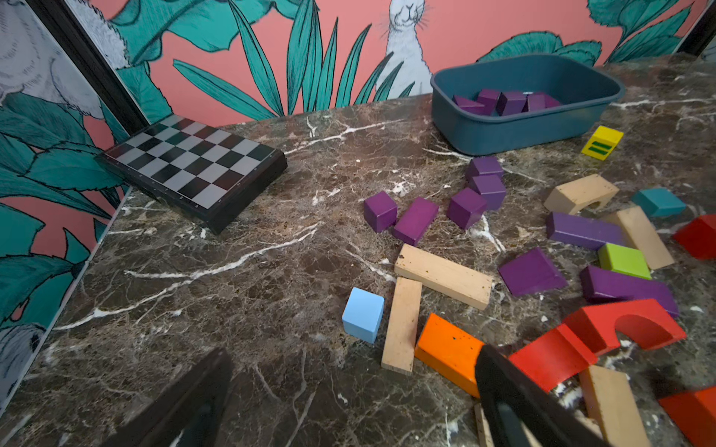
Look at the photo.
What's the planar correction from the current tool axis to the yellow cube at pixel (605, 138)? Go 13.5 in right and 0.9 in up.
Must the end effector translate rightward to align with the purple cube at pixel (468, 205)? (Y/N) Y
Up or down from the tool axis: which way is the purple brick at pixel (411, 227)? The gripper should go down.
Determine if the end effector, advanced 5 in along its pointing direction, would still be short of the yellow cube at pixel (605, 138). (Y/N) Y
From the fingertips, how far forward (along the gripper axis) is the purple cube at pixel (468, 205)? Estimated 7.5 in.
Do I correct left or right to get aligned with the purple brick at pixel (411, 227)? My answer: right.
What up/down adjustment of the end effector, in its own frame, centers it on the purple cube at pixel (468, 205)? Move 1.0 in down.
